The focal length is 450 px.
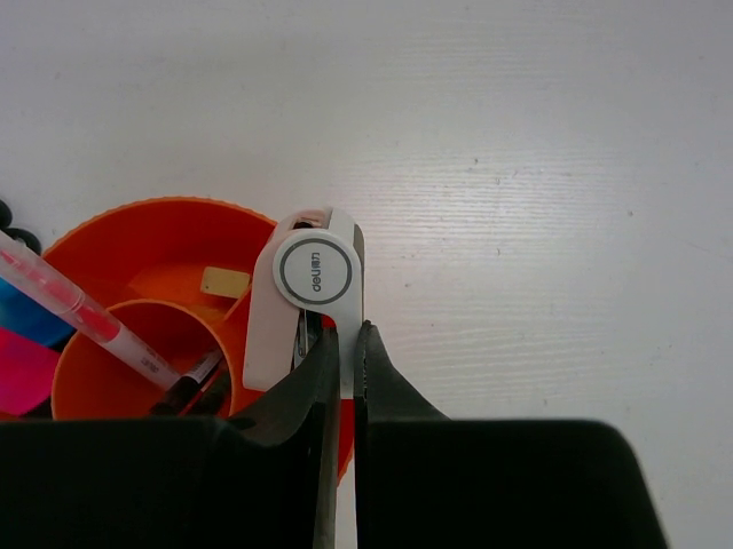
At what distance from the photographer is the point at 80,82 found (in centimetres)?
28.2

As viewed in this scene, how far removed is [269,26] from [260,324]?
23.2 centimetres

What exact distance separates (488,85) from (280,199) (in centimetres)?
15.0

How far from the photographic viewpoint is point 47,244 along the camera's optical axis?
0.889 ft

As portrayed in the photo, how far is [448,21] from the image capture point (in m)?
0.290

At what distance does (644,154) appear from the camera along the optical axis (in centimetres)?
28.2

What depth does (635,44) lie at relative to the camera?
29.0 cm

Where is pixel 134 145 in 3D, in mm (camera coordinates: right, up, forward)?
(-145, 82, 278)

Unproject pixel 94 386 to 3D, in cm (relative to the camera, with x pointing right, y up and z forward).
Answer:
(-9.8, -3.9, 16.0)

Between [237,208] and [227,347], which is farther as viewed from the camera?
[237,208]

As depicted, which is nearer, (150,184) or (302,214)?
(302,214)

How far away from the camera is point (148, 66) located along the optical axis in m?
0.284

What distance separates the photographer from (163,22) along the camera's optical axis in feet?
0.942

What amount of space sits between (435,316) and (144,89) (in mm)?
230

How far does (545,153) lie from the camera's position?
0.281 meters

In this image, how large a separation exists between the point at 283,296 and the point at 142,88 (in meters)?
0.225

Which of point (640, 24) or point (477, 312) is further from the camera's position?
point (640, 24)

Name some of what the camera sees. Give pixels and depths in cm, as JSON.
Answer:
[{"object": "pinkish sharpener", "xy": [300, 303], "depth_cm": 13.4}, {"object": "tan eraser", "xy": [226, 281], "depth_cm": 20.4}]
